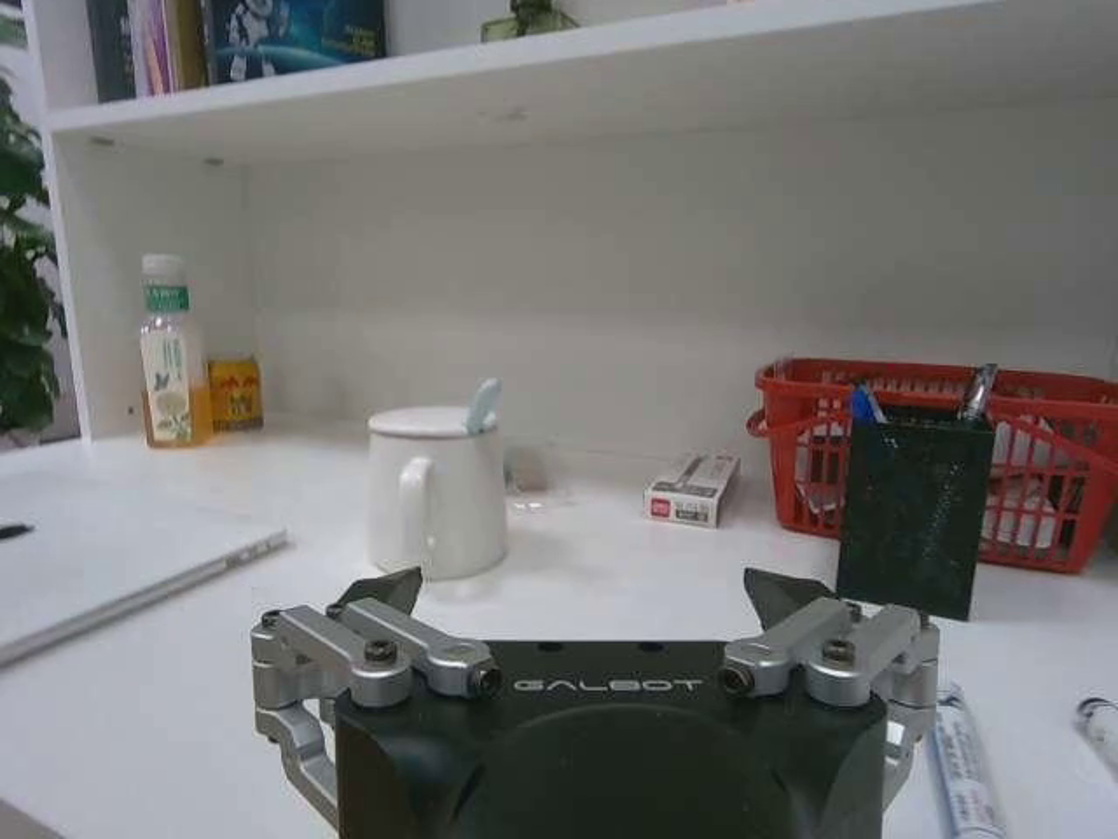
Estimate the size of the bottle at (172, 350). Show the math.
True size: about 20.2 cm
Edge pixels: (167, 256), (179, 446)
Size in the image = sqrt((179 - 167)^2 + (446 - 256)^2) = 190 px
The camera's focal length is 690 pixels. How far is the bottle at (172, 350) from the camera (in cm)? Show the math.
Distance = focal length * true size / size in the image = 690 * 20.2 / 190 = 73.4 cm
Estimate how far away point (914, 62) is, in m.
0.439
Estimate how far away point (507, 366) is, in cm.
78.7
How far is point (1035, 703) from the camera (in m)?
0.309
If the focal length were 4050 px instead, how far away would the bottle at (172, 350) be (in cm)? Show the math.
Distance = focal length * true size / size in the image = 4050 * 20.2 / 190 = 430.6 cm
